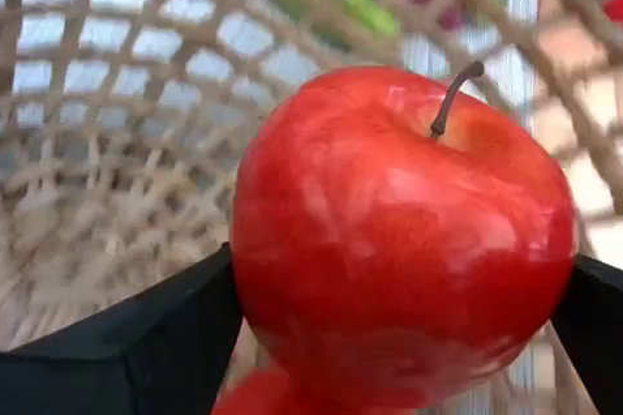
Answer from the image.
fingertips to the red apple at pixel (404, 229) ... 3.5 centimeters
